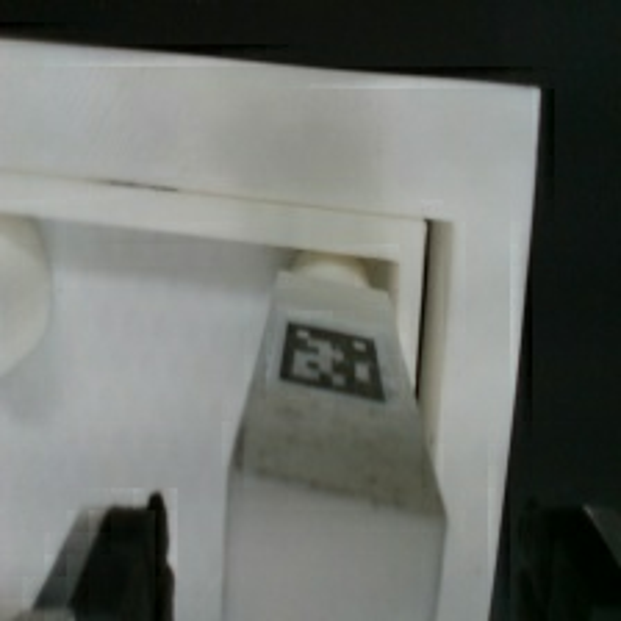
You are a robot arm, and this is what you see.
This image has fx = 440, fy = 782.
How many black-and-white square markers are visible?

One

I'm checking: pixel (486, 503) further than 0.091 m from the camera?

Yep

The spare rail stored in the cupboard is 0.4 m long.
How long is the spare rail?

0.4 m

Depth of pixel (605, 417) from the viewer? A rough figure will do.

About 0.15 m

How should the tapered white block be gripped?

By its opposite sides

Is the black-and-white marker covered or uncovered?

Uncovered

